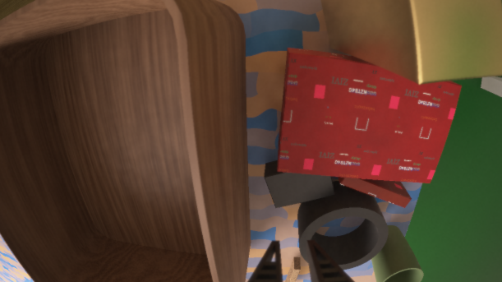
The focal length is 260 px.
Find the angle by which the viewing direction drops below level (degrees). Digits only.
65
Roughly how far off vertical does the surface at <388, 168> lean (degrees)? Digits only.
90
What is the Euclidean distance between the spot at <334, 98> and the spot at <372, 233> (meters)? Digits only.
0.18
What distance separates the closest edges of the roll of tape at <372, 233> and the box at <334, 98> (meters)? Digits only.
0.04
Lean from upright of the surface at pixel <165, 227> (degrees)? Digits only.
90
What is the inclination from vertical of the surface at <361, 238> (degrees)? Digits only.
0
